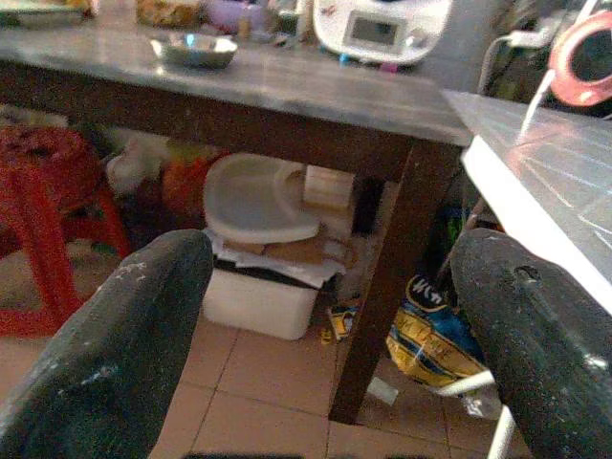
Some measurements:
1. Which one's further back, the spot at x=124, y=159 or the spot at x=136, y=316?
the spot at x=124, y=159
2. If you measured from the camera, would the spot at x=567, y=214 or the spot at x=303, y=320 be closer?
the spot at x=567, y=214
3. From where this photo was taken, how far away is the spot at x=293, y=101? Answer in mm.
approx. 467 mm
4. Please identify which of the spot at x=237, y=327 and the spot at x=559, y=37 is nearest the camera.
the spot at x=559, y=37
